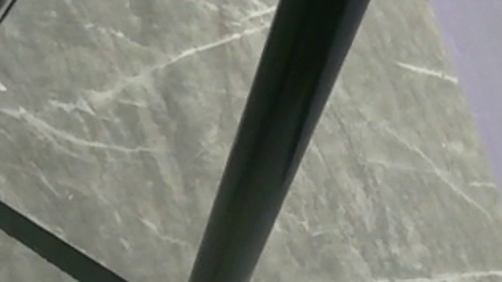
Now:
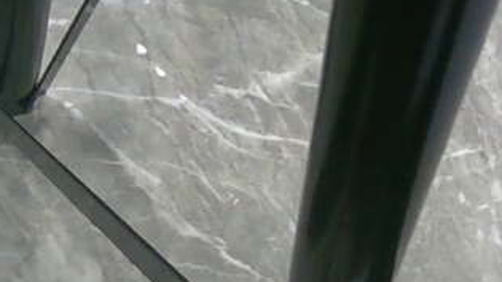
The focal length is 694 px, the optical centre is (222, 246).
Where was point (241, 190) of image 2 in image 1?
[75, 188]
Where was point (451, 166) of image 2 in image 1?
hidden
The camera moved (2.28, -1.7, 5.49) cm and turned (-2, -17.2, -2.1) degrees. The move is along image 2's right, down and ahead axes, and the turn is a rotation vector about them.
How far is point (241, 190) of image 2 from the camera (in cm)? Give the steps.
Same point in image 1: (75, 188)
Lens distortion: small
Without the rotation = (75, 188) rotated by (2, 17.2, 2.1) degrees = (288, 163)
Shift in x = 288 − 241 = 47 px
Pixels from centre = 288 − 222 = 66 px
Depth = (focal length × move right − pixels from centre × move ahead) / shift = (694 × 2.28 − 66 × 5.49) / 47 = (1582.32 − 362.34) / 47 = 1219.98 / 47 = 26.0 cm
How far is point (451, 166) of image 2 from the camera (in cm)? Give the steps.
Same point in image 1: hidden, so can't triangulate
Estimated depth ≈ 29.4 cm
